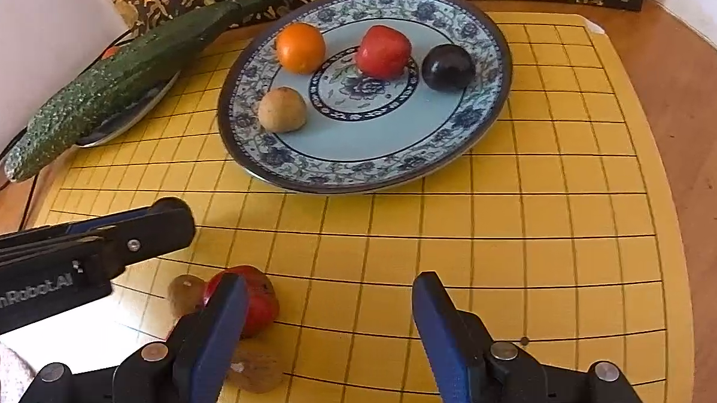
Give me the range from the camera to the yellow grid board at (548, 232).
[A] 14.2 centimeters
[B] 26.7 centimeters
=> [A]
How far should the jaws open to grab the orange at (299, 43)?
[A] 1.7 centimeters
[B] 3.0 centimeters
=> [B]
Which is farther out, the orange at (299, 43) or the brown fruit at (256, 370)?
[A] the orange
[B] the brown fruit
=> [A]
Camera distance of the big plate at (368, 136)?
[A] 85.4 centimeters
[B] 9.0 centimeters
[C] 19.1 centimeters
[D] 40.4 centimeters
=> [C]
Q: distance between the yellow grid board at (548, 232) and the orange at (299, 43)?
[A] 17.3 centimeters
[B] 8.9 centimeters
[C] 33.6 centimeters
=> [A]
